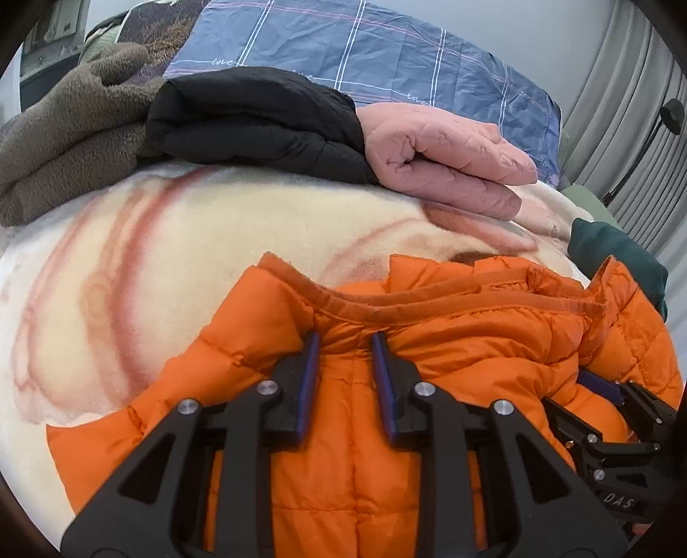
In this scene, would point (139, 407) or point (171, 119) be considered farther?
point (171, 119)

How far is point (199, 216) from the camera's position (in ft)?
0.491

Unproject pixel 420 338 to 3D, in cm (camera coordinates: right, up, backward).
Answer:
(3.2, -2.8, -10.5)

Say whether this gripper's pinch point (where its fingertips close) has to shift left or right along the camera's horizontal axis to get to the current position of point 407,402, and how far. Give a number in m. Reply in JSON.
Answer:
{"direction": "right", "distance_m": 0.020}

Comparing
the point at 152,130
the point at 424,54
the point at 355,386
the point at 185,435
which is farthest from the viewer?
the point at 424,54

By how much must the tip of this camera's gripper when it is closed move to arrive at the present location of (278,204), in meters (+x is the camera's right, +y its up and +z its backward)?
(-0.045, 0.082, -0.044)

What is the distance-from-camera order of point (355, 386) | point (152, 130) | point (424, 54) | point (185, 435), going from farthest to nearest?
point (424, 54) → point (152, 130) → point (355, 386) → point (185, 435)

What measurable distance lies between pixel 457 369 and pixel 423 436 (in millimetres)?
41

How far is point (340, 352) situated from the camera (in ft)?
0.359

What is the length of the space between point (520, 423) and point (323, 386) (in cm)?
7.1

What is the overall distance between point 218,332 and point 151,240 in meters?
0.093

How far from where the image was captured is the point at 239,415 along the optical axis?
6.2 cm

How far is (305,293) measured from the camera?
0.105m

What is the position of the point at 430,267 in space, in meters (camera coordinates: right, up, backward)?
(0.044, 0.003, -0.130)

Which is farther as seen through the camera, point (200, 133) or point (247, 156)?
point (247, 156)

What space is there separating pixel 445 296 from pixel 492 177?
207 mm

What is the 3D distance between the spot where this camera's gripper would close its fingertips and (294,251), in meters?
0.059

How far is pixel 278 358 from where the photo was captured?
92 mm

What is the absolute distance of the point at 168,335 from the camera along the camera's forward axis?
3.89 inches

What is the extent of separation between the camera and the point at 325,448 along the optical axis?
0.068m

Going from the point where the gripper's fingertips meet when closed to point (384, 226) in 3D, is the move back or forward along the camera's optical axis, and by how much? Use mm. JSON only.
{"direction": "forward", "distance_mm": 59}

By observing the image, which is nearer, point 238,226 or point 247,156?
point 238,226

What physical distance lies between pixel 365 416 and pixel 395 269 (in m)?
0.074

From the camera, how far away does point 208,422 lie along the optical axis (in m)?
0.061

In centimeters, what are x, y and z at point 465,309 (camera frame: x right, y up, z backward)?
(5.6, -1.7, -11.1)

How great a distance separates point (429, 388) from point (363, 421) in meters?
0.025

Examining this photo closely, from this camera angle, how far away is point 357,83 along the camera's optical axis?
2.092 ft
